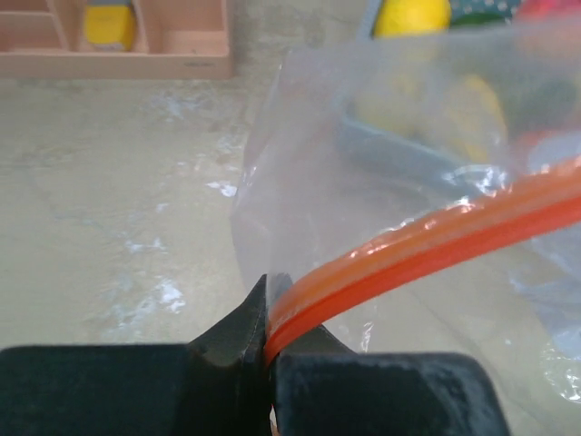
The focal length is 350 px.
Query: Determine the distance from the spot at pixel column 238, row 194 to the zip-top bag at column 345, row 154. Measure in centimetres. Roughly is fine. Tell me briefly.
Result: Roughly 13 centimeters.
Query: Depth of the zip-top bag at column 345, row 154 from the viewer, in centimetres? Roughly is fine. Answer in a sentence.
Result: The depth is 39 centimeters.
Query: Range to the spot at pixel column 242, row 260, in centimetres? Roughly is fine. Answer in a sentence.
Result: The camera is 36 centimeters from the spot at pixel column 242, row 260.
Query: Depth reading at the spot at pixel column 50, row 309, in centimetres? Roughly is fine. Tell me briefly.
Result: Roughly 34 centimeters from the viewpoint.
